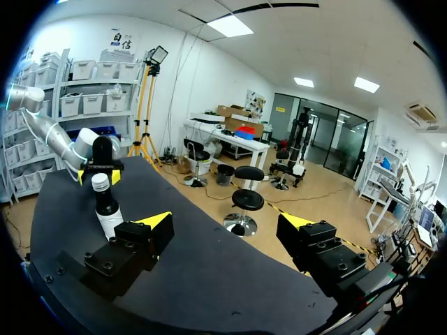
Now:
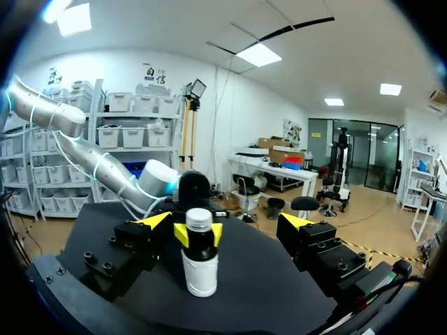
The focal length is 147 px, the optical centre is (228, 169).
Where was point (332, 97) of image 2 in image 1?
[302, 77]
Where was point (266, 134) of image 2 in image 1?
[226, 102]
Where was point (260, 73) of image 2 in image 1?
[229, 43]
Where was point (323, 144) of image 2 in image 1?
[286, 119]
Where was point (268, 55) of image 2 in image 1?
[240, 27]
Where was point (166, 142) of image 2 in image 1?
[123, 106]
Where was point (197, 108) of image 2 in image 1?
[156, 73]
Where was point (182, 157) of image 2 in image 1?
[137, 121]
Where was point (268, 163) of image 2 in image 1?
[221, 130]
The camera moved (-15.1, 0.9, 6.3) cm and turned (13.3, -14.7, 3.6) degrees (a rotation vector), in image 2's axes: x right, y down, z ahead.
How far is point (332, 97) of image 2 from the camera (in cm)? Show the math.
Match in image 1: (302, 77)
Lens distortion: too large to triangulate
Depth ≈ 251.2 cm
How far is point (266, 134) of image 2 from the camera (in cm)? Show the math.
Match in image 1: (226, 102)
Lens distortion: too large to triangulate
Depth ≈ 315.7 cm
